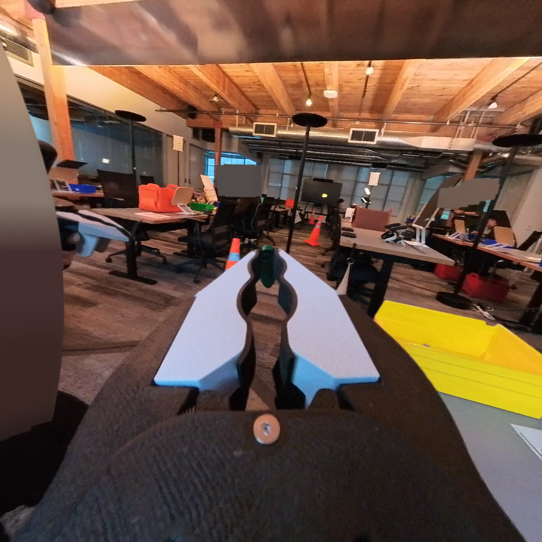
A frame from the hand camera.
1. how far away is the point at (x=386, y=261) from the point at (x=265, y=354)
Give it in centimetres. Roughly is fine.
About 112 centimetres
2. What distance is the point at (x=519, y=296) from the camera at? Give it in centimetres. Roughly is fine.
About 361 centimetres
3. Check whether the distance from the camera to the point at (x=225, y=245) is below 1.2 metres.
Nope
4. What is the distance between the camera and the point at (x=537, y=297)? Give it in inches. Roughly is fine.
About 97 inches
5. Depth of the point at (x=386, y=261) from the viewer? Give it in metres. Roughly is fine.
About 1.69 metres
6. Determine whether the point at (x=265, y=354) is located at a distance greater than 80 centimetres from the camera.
Yep
